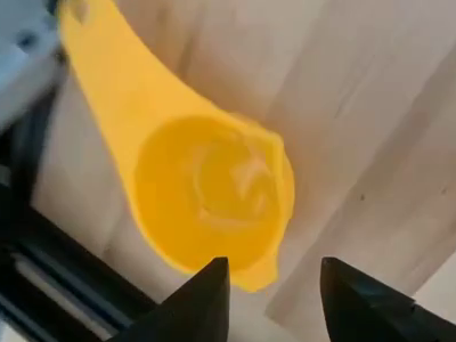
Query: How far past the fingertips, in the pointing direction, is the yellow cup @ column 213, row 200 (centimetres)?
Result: 5.0 centimetres.
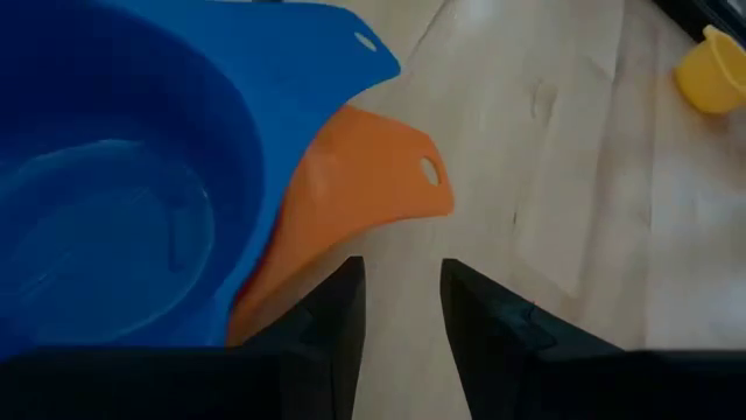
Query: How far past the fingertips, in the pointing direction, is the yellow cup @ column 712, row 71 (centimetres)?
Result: 22.6 centimetres.
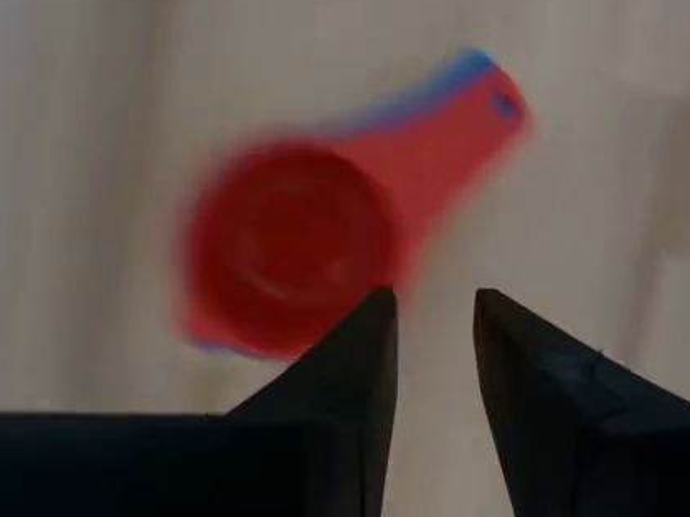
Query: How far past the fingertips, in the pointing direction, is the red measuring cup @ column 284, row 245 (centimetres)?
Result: 12.2 centimetres.
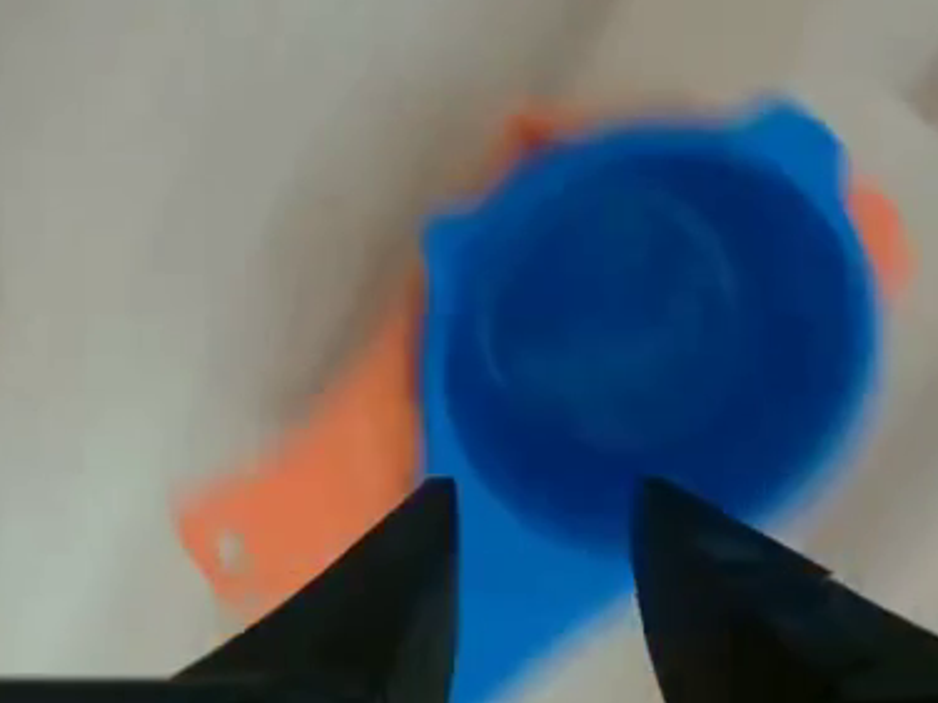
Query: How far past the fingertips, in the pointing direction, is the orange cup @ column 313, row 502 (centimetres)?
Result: 8.3 centimetres.
